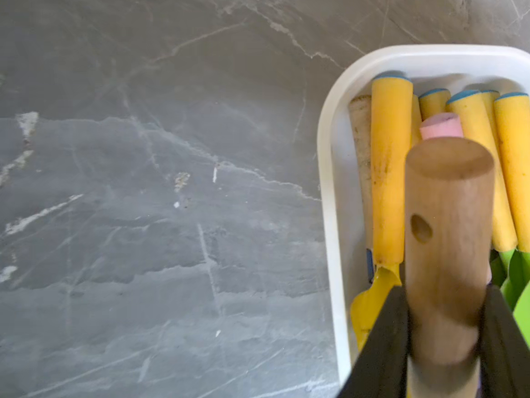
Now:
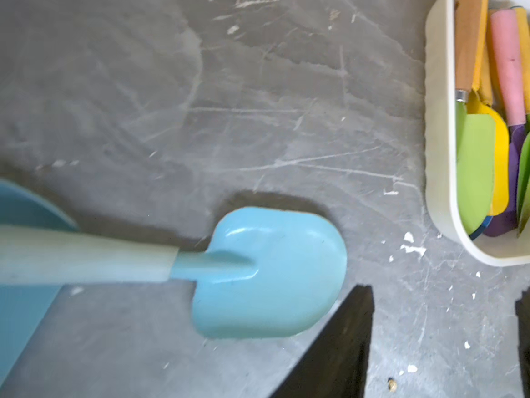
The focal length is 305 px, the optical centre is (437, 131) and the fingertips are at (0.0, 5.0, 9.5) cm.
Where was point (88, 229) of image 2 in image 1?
out of view
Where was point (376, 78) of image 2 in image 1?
[265, 251]
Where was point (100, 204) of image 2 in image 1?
out of view
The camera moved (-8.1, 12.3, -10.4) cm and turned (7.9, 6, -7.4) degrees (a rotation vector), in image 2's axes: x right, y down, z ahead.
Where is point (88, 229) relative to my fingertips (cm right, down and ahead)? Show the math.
In image 1: out of view, so can't triangulate
Depth by eye ≈ 16.9 cm
Right of the camera ≈ -19.5 cm
Down from the camera ≈ 5.1 cm
Offset = (right, down, depth) - fingertips = (-19.5, 5.1, 16.9) - (0.0, 5.0, 9.5) = (-19.5, 0.1, 7.4) cm
Between the fingers? no
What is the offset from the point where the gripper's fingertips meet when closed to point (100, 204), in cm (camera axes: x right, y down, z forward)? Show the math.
In image 1: out of view, so can't triangulate
Depth by eye ≈ 17.3 cm
Right of the camera ≈ -19.2 cm
Down from the camera ≈ 3.9 cm
Offset = (right, down, depth) - fingertips = (-19.2, 3.9, 17.3) - (0.0, 5.0, 9.5) = (-19.2, -1.1, 7.8) cm
Between the fingers? no
